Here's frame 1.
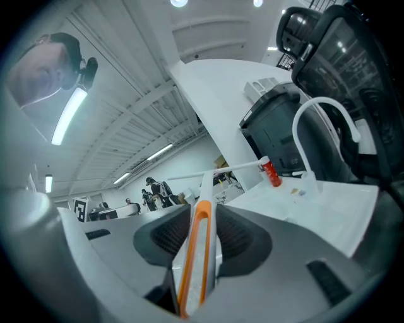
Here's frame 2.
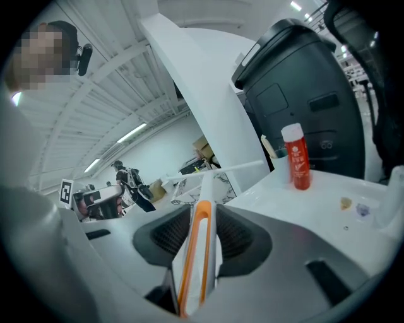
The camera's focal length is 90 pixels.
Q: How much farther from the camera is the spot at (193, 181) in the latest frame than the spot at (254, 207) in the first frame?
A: 2.0 ft
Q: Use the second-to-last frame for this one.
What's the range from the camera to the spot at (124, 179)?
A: 13.4 ft
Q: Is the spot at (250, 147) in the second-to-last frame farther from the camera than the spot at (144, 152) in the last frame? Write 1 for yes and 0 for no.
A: 0
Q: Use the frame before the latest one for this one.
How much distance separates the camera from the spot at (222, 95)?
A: 5.3 ft
